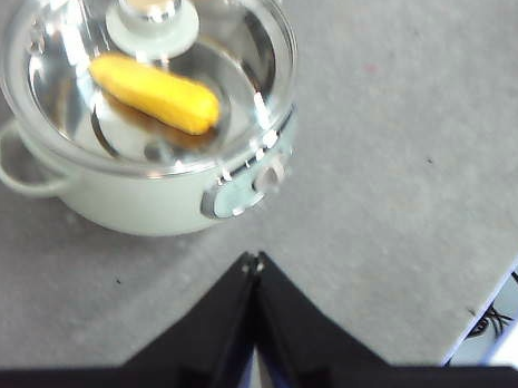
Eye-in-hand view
**Question:** Answer true or false: the corn would be the shorter one if set beside the lid.
**Answer:** true

**Question:** If fog creeps into the image from the bottom edge, which of the corn or the lid is swallowed first?
**Answer:** the corn

